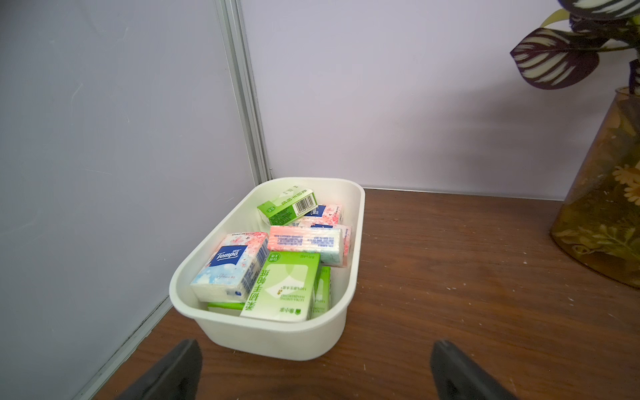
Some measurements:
(1) What would the camera-frame (x forward, y left, z up) coordinates of the green-and-white pocket tissue packet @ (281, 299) be, in centimetres, if you shifted the origin to the gripper's fingertips?
Solution: (9.1, 3.2, -1.3)
